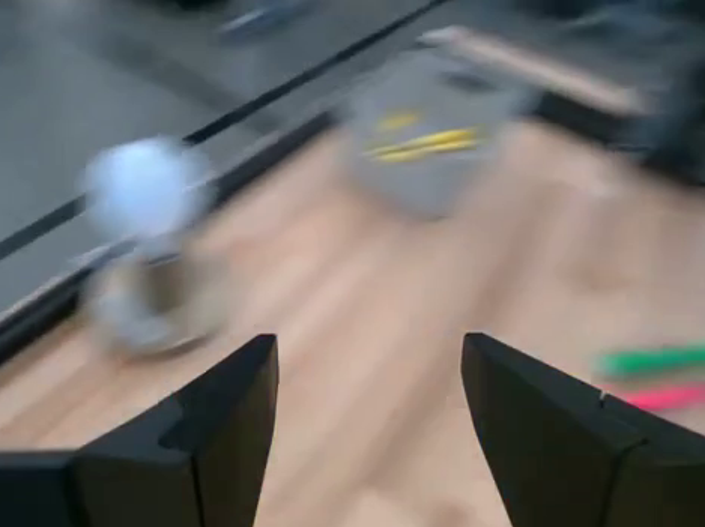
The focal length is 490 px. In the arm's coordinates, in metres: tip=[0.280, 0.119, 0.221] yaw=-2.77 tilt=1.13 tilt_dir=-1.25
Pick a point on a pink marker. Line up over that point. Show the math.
Pink marker: at (675, 397)
Where the gripper would land: below the picture
Error right in the picture ≈ 0.282 m
Error up in the picture ≈ 0.132 m
Picture right, in the arm's axes = (cos(yaw), sin(yaw)) = (cos(-2.77), sin(-2.77)) = (-0.932, -0.363)
Picture up, in the arm's axes = (-sin(yaw), cos(yaw)) = (0.363, -0.932)
Move = error right × picture right + error up × picture up = 0.282 × (-0.932, -0.363) + 0.132 × (0.363, -0.932) = (-0.215, -0.225) m
Target = tip + move = (0.280, 0.119) + (-0.215, -0.225) = (0.065, -0.106) m
Distance to move = √((-0.215)² + (-0.225)²) = 0.311 m
Lined up already (within 0.02 m)? 0.311 ≥ 0.02, so no
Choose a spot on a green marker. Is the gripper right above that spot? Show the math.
Green marker: at (645, 361)
Where the gripper would land: below the picture
Error right in the picture ≈ 0.267 m
Error up in the picture ≈ 0.159 m
Picture right, in the arm's axes = (cos(yaw), sin(yaw)) = (cos(-2.77), sin(-2.77)) = (-0.932, -0.363)
Picture up, in the arm's axes = (-sin(yaw), cos(yaw)) = (0.363, -0.932)
Move = error right × picture right + error up × picture up = 0.267 × (-0.932, -0.363) + 0.159 × (0.363, -0.932) = (-0.191, -0.245) m
Target = tip + move = (0.280, 0.119) + (-0.191, -0.245) = (0.089, -0.126) m
Distance to move = √((-0.191)² + (-0.245)²) = 0.311 m
Lined up (within 0.02 m)? 0.311 ≥ 0.02, so no
